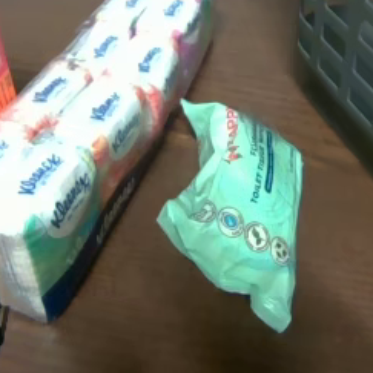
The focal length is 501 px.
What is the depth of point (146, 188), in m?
0.30
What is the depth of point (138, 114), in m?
0.27
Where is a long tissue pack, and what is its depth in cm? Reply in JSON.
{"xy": [79, 162], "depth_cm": 22.4}
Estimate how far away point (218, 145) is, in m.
0.26
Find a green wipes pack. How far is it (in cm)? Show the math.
Pixel: (238, 207)
Opposite edges: (162, 210), (297, 222)
Apparent size = √((297 - 162)² + (222 - 210)²) = 136 px
Real size ≈ 6.5 cm
Distance = focal length · real size / apparent size = 501 · 6.5 / 136 = 23.9 cm
